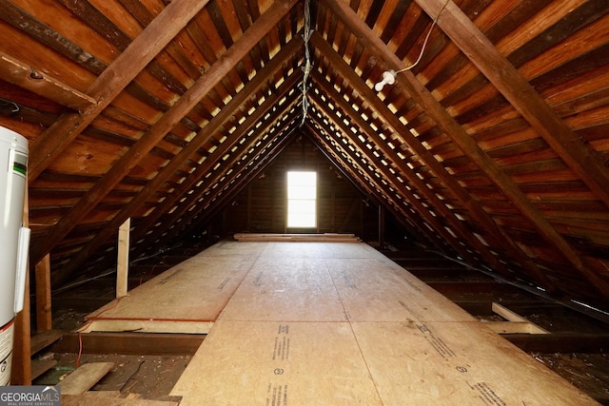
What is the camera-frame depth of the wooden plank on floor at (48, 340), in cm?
238.5
